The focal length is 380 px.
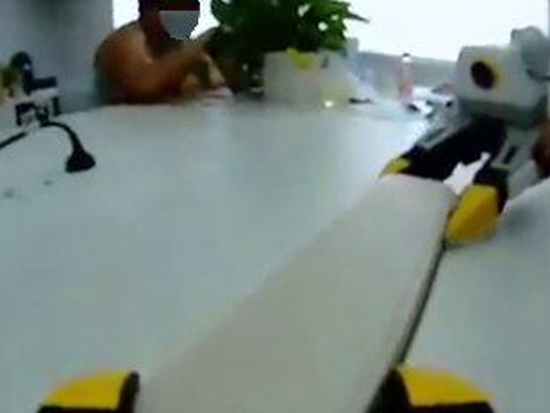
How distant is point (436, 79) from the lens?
6.943 ft

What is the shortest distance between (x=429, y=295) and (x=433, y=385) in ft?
0.291

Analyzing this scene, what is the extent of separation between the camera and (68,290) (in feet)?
0.574

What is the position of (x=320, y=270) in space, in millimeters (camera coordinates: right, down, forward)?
(19, 27, 157)

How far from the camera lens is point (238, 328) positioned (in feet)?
0.396

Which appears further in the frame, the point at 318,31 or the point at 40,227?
the point at 318,31

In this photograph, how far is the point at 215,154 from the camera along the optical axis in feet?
1.413

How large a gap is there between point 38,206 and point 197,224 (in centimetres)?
16.2

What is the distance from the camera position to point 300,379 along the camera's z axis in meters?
0.099

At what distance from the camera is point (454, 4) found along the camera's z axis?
1871mm

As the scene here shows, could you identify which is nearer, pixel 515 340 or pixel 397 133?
pixel 515 340

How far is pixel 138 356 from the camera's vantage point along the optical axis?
13.5 cm

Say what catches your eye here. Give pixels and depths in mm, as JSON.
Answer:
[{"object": "closed beige cutlery case", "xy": [311, 342], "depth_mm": 116}, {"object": "white table", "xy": [6, 304], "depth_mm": 157}, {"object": "potted plant", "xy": [283, 27], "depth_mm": 853}]

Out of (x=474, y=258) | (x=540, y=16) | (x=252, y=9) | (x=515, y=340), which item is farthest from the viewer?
(x=540, y=16)

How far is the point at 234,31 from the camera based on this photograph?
89.8cm

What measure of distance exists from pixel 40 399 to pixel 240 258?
0.436 feet

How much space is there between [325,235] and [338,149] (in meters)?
0.287

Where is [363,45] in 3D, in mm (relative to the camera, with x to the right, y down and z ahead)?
(599, -1081, 2307)
